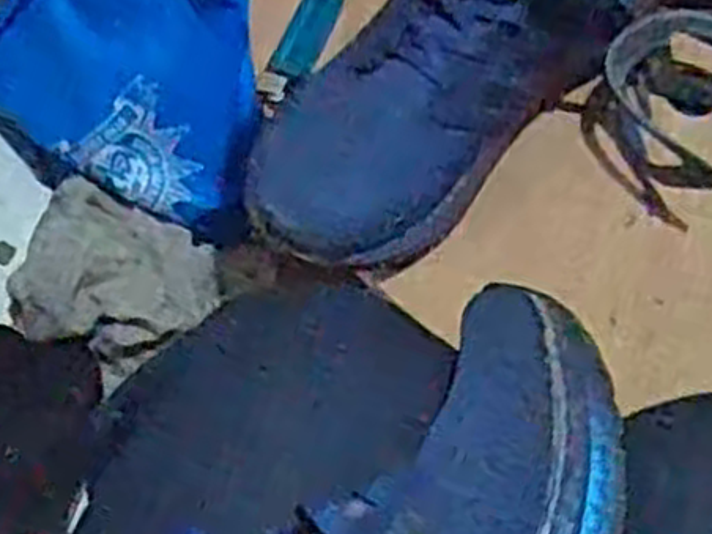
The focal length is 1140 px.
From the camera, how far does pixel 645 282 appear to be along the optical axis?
58.2cm

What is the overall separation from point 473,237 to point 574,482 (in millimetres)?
267

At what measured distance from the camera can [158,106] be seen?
0.897m

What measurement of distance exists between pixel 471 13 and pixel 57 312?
46.0 cm

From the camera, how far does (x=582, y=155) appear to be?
0.617 metres

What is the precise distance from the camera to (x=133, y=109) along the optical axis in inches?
35.20

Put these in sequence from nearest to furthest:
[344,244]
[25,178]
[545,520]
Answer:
1. [545,520]
2. [344,244]
3. [25,178]

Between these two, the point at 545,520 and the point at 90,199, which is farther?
the point at 90,199

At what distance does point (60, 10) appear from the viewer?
0.926 m

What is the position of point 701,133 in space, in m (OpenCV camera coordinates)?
(0.183, -0.071, 0.623)

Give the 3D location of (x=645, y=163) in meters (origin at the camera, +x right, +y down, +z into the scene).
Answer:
(0.151, -0.054, 0.613)

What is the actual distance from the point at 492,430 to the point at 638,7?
336 mm

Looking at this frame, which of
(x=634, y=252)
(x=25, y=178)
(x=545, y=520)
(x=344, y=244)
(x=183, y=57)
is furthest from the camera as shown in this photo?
(x=25, y=178)

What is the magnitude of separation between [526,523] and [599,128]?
0.336 metres

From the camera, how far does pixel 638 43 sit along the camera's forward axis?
2.034 ft

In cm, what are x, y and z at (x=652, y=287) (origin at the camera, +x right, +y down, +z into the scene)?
(14.7, 1.0, 58.0)

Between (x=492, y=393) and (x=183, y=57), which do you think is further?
(x=183, y=57)

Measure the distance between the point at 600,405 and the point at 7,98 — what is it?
2.407 ft

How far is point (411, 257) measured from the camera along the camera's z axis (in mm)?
573

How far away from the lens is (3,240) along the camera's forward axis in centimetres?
97.5

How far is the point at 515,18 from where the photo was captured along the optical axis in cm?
54.7

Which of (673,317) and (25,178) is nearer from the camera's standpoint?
(673,317)

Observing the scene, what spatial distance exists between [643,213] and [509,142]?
78 millimetres
